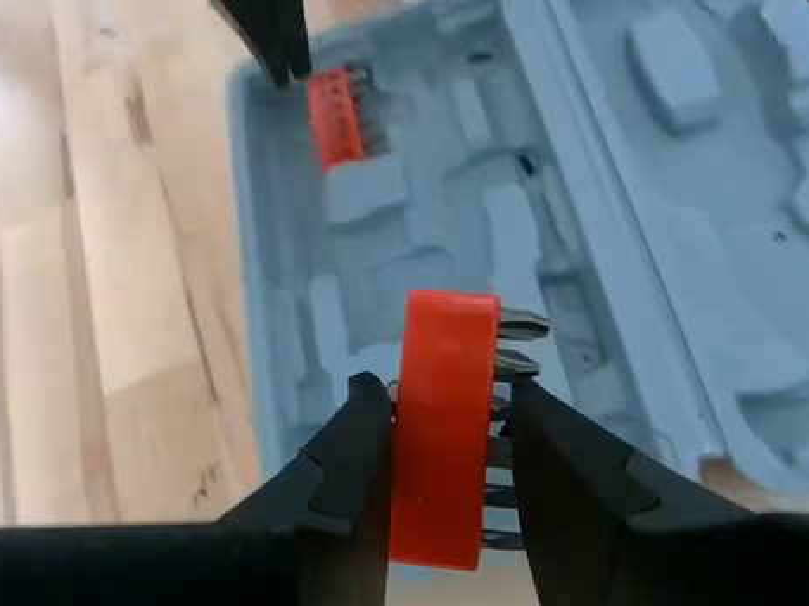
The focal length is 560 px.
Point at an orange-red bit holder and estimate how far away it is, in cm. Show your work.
Location: (443, 448)
Endpoints: (431, 566), (453, 292)
Size in the image = √((453 − 431)² + (566 − 292)²) = 275 px
True size ≈ 4.8 cm
Distance from the camera = focal length × true size ÷ size in the image = 560 × 4.8 ÷ 275 = 9.8 cm
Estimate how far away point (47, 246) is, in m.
0.26
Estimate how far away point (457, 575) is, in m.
0.17
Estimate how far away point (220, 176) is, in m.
0.25
